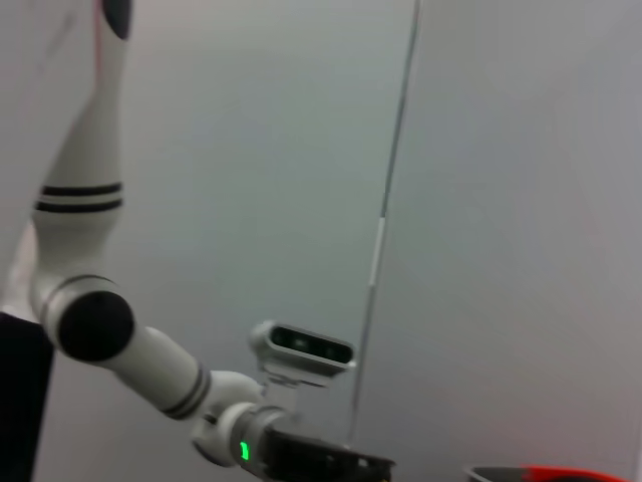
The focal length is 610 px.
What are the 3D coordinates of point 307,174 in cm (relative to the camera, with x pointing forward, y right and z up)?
(76.2, -2.6, 8.7)

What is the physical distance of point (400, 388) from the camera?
2.519 feet

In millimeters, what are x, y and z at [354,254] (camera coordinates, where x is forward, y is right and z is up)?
(770, 34, -15)

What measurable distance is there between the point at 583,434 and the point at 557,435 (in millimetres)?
37

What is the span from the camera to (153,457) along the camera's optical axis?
2.412ft

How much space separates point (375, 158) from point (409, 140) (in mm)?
49

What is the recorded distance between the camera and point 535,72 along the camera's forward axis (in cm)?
79.3

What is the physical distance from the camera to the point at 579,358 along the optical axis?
2.626 feet

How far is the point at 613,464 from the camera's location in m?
0.809

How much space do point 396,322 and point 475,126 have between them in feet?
0.891

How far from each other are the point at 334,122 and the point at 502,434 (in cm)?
45.1

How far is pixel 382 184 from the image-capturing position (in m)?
0.773

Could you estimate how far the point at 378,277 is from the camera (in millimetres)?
770

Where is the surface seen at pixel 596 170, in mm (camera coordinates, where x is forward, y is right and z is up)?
(807, 353, 96)

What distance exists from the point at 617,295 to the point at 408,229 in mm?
295

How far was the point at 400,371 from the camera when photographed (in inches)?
30.24

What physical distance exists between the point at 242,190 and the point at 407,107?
23.4cm

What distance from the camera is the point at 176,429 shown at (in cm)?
73.6
